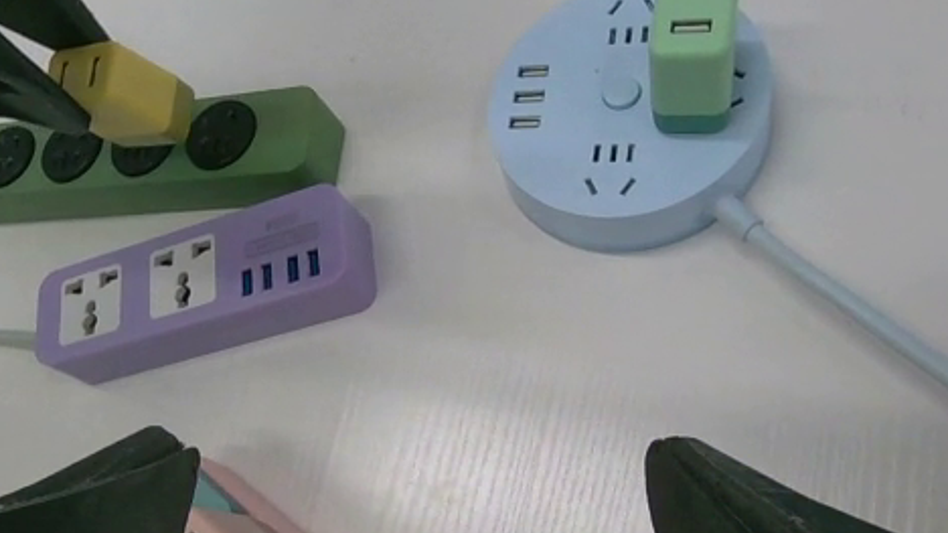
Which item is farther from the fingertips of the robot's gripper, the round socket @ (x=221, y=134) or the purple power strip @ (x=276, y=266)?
the round socket
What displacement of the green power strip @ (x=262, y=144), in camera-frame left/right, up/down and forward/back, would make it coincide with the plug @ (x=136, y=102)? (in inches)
1.6 in left, 0.2 in up and 1.8 in back
